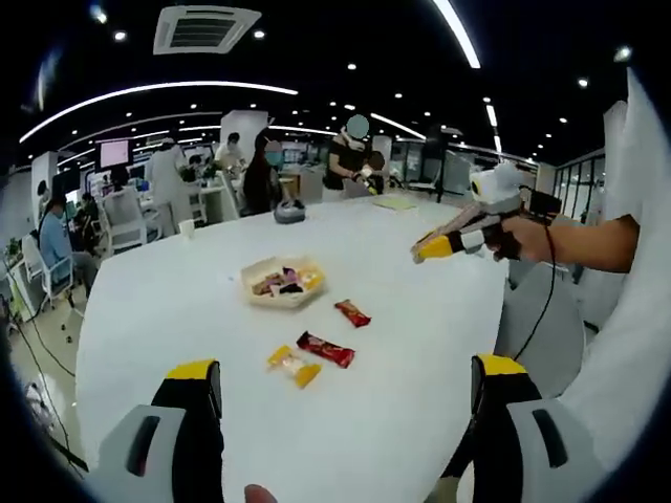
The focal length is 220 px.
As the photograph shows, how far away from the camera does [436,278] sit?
23.51 inches

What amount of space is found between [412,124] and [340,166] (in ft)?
15.203

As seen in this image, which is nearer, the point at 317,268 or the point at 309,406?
the point at 309,406

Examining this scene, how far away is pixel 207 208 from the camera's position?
248.6 cm

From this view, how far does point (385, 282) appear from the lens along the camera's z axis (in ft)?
1.851

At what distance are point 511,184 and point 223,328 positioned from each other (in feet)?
1.788

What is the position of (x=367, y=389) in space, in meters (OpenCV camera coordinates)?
(0.037, 0.192, 0.281)

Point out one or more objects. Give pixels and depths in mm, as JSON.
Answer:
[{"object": "red packet", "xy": [351, 311], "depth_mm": 436}, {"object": "container", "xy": [280, 283], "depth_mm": 494}, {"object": "dark red bar", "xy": [326, 349], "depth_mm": 339}, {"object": "broad white tabletop", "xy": [420, 345], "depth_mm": 363}, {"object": "yellow packet", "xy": [293, 366], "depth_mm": 295}]

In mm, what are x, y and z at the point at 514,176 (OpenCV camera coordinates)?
(248, -116, 232)

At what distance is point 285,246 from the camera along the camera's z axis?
0.753 meters

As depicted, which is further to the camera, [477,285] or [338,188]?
[338,188]

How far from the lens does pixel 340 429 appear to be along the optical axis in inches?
8.68

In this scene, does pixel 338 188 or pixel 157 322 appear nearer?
pixel 157 322

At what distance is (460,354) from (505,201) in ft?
0.892

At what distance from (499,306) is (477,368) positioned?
516mm

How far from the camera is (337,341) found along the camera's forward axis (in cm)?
37.2

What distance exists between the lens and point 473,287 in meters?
0.549

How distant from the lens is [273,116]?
15.649 feet
